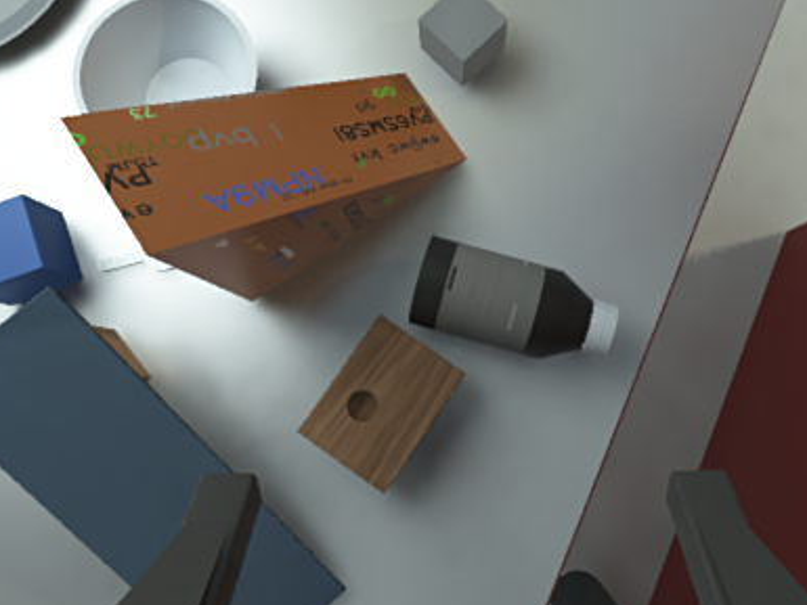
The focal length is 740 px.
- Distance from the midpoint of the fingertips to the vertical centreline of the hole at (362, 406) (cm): 5cm
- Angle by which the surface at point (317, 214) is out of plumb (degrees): 1 deg
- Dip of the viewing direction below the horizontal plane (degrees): 83 deg
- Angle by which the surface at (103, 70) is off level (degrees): 63 deg
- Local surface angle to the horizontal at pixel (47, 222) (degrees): 90 deg
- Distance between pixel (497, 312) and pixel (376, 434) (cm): 9cm
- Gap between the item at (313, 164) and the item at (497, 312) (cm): 3cm
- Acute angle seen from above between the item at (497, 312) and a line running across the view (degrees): 16 deg
